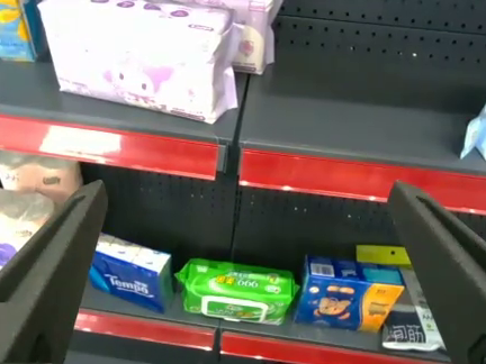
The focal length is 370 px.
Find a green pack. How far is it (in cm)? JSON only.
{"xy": [236, 292], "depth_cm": 60.7}
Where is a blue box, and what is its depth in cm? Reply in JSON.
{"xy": [351, 291], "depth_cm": 60.6}
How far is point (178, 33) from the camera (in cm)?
35.3
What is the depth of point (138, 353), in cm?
97.4
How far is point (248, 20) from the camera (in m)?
0.464
